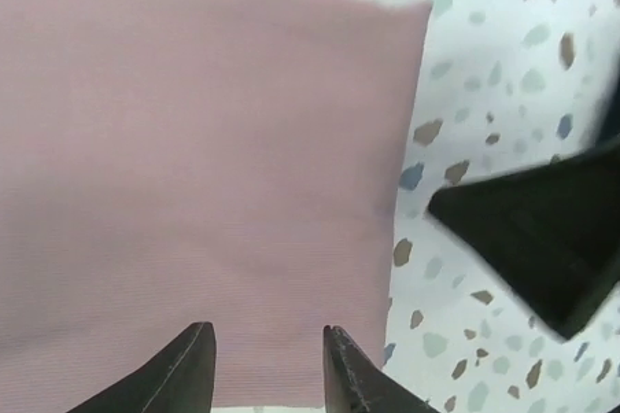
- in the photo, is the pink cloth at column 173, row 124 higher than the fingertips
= yep
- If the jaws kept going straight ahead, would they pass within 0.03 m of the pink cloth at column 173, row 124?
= nope
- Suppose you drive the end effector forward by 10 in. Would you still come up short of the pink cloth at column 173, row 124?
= nope
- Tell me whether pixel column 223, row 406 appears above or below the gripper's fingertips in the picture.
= below
